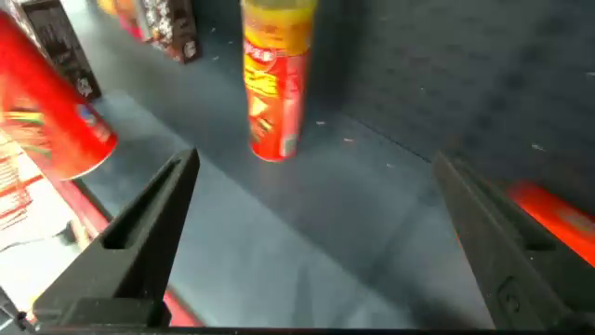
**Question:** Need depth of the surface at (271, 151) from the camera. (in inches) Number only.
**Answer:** 16.1

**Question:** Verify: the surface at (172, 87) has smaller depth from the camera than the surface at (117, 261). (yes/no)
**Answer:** no

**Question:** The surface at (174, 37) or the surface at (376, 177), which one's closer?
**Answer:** surface at (376, 177)

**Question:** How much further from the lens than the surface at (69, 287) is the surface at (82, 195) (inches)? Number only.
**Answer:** 11.8

